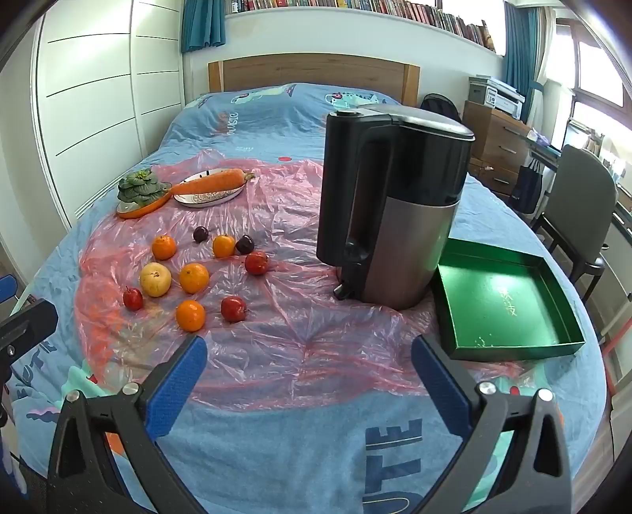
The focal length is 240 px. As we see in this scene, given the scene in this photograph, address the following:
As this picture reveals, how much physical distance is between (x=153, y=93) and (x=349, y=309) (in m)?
1.797

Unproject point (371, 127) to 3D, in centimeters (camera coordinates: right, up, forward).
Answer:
(4.7, 10.2, 15.6)

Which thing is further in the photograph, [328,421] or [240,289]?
[240,289]

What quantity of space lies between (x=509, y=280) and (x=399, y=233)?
29.4 cm

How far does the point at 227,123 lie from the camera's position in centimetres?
103.8

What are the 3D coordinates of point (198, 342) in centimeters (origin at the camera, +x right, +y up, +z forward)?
(-4.9, -3.4, 9.6)

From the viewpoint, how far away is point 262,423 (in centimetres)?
19.5

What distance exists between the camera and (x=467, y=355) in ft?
0.737

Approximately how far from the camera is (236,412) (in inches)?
7.91

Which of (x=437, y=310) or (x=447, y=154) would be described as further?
(x=437, y=310)

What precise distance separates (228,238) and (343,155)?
256 millimetres

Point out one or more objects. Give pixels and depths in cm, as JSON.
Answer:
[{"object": "green tray", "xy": [509, 304], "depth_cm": 29.3}, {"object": "kettle", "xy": [395, 205], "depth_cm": 21.9}]

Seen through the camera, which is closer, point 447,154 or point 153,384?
point 153,384

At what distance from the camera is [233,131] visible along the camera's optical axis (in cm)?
103.3

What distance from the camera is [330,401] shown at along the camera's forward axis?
8.41 inches

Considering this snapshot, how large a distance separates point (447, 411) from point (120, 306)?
1.333 ft

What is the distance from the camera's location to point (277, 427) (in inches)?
7.60

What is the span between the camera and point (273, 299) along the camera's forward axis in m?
0.310
